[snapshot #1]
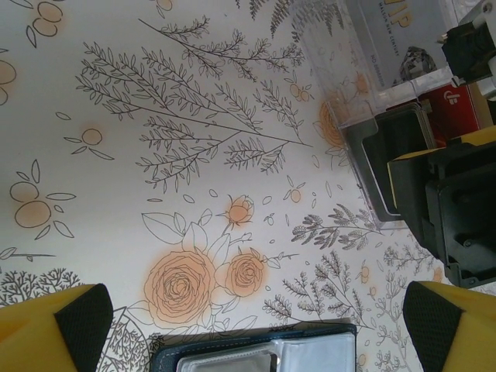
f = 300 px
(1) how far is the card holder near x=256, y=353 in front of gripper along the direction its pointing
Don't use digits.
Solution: four centimetres
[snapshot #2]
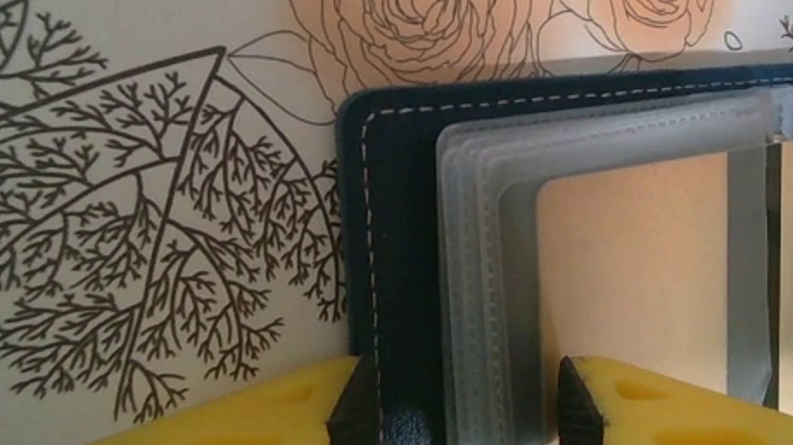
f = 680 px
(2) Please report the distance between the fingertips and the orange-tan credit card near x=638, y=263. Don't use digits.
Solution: three centimetres
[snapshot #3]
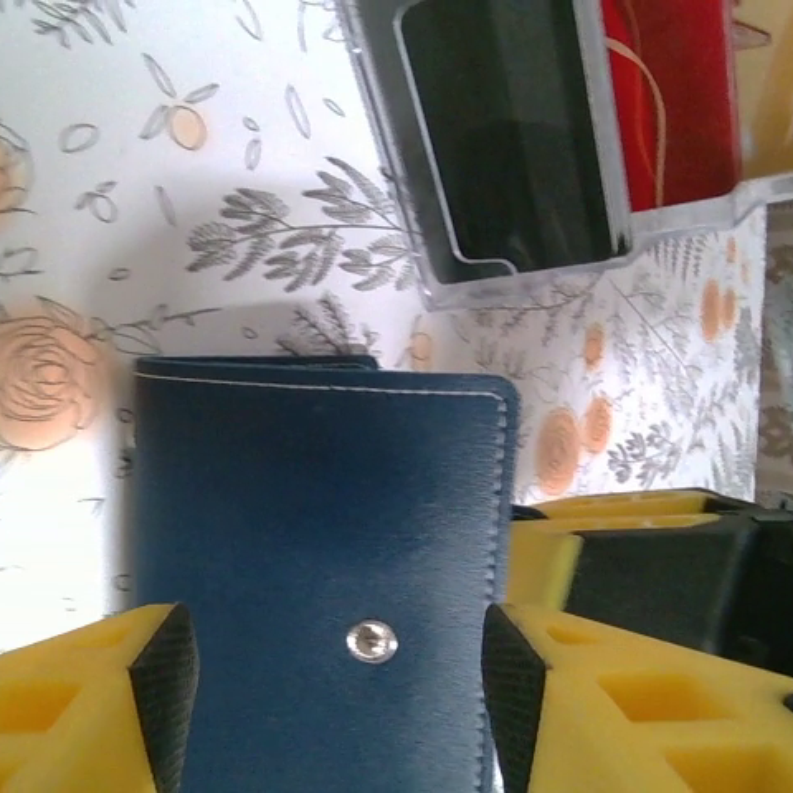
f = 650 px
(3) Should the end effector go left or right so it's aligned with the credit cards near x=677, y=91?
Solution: right
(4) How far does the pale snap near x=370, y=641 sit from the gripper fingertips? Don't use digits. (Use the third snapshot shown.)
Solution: three centimetres
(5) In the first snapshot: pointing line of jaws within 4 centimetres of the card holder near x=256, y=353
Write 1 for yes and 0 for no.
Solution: 0
